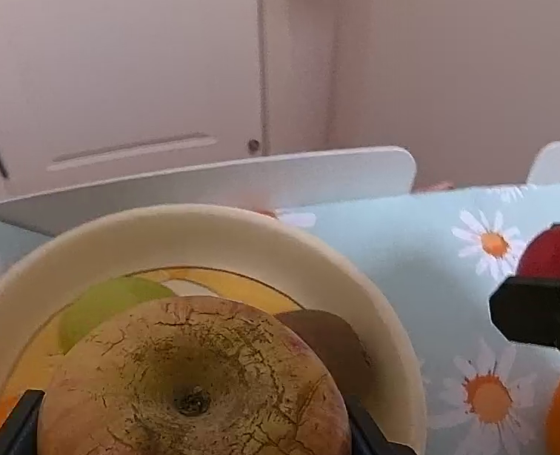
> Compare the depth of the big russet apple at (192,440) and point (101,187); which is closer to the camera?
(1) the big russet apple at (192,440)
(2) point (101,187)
(1) the big russet apple at (192,440)
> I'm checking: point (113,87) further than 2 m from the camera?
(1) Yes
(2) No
(2) No
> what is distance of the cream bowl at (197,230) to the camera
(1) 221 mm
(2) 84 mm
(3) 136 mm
(1) 221 mm
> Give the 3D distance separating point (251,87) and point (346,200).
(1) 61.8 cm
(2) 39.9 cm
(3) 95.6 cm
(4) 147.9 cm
(3) 95.6 cm
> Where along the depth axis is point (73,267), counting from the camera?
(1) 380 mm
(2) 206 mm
(2) 206 mm
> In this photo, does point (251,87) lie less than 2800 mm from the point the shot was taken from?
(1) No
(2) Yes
(2) Yes
